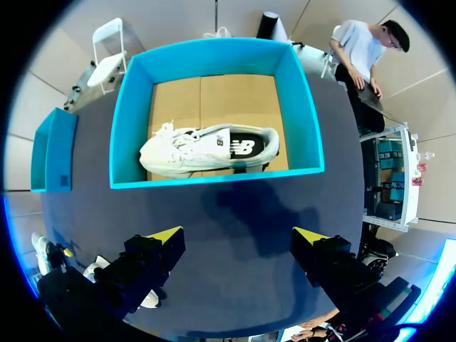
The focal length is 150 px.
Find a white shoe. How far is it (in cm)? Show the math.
Location: (206, 149)
Edges: (208, 170), (209, 127)
Size in pixels = √((209 - 208)² + (170 - 127)²) = 43 px
Real size ≈ 7.5 cm
Depth = focal length × real size / size in pixels = 150 × 7.5 / 43 = 26.2 cm
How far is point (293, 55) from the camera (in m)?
0.23
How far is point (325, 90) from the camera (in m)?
0.39
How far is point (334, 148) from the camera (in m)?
0.38
